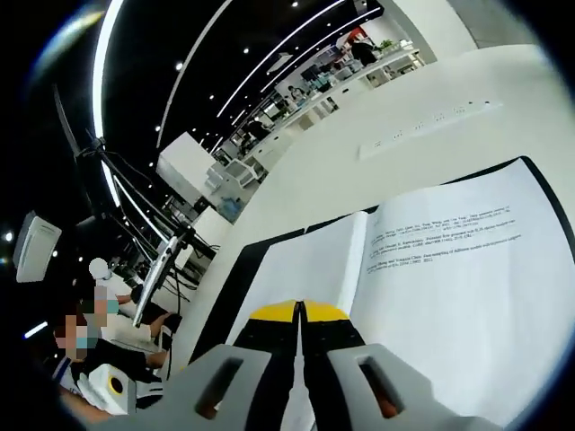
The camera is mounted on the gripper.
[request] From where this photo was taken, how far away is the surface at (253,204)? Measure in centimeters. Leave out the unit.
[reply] 60.9
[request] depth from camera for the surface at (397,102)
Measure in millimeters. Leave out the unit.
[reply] 372
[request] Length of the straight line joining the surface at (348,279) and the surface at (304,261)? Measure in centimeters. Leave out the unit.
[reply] 8.0
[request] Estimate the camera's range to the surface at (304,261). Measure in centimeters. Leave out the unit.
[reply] 22.7
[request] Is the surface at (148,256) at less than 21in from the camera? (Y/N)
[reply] N
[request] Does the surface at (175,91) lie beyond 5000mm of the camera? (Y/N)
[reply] N
